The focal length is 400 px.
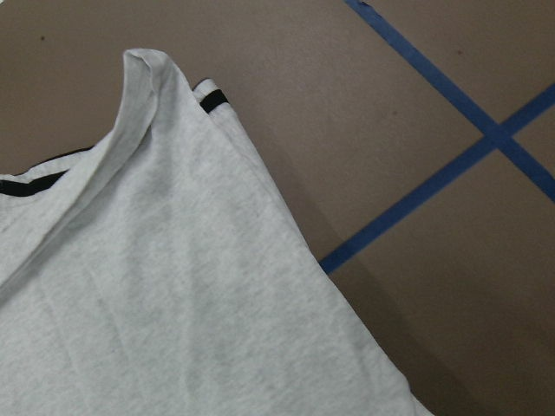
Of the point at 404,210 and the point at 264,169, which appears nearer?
the point at 404,210

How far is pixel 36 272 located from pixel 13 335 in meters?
0.049

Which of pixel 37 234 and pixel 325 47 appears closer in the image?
pixel 325 47

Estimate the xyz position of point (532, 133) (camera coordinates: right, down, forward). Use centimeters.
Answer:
(14.6, -4.3, 23.1)

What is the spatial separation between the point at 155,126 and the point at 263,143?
0.084 m

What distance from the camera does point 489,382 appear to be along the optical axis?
0.686 feet

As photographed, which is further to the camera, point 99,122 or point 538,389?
point 99,122

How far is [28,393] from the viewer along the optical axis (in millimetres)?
284

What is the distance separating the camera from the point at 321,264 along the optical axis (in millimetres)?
248

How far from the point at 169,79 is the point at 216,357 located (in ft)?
0.651

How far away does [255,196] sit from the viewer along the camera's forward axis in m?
0.260

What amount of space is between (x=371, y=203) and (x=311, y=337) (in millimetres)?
88

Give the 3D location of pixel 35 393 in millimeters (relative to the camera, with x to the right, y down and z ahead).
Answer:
(-171, 132, 282)

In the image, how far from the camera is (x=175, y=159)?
0.291 meters

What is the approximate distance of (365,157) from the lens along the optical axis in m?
0.256

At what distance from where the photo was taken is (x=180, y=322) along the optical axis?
0.261 meters

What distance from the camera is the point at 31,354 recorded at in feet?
0.951

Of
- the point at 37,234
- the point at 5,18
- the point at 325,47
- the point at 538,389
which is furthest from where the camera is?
the point at 5,18

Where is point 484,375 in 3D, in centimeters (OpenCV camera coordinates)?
(10.8, 8.9, 21.0)

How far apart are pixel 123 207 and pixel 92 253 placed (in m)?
0.041

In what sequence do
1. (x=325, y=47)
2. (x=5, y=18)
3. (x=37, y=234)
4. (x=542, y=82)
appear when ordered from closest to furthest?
(x=542, y=82)
(x=325, y=47)
(x=37, y=234)
(x=5, y=18)

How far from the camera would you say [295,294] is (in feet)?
0.784

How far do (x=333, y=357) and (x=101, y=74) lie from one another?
0.287 meters
